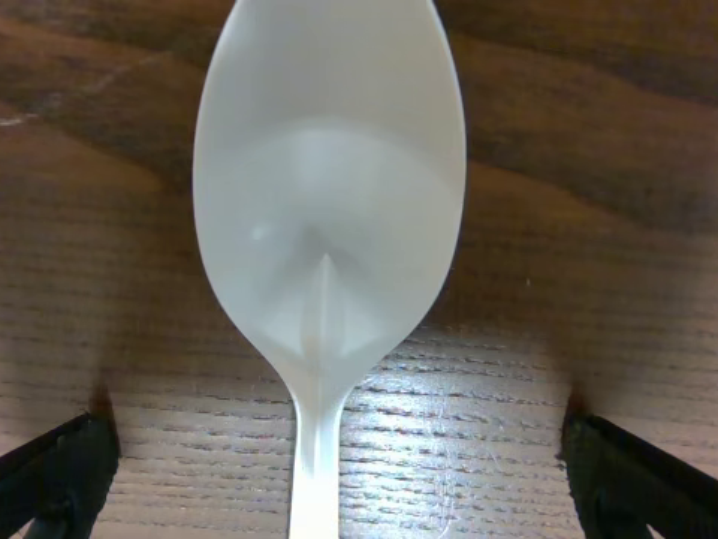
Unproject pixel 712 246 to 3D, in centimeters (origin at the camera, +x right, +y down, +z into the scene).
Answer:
(6.0, -0.4, 8.5)

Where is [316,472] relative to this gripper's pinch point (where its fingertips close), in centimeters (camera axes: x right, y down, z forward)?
(-0.3, 0.7, 0.2)

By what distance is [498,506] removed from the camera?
0.342 ft

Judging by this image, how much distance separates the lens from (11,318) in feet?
0.274

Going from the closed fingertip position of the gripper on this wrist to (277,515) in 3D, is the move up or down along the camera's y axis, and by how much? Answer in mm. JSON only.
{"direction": "down", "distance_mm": 19}

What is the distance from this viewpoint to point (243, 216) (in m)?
0.074

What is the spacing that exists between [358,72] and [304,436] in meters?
0.066

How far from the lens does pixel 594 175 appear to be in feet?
0.261

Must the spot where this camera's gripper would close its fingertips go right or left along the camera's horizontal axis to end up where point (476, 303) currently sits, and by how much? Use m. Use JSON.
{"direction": "right", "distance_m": 0.026}

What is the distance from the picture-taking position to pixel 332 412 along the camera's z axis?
0.301ft

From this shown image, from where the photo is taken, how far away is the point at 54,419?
0.091m

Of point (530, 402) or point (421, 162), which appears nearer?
point (421, 162)

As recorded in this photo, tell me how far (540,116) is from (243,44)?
46mm

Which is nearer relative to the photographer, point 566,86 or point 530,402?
point 566,86

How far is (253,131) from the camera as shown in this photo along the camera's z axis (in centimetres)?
7.0

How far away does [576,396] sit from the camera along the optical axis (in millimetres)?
95

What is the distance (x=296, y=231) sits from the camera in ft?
0.248

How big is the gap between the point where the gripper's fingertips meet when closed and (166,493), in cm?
3.7

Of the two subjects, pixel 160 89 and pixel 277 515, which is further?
pixel 277 515

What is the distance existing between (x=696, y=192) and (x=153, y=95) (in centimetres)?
8.8

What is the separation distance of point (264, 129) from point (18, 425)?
0.253ft

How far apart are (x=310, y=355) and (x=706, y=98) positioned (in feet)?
0.243

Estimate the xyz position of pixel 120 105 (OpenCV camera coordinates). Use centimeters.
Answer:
(-3.6, -2.5, 7.2)

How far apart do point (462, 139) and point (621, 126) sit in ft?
0.086

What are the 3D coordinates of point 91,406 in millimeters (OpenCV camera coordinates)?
(-52, 26, 91)
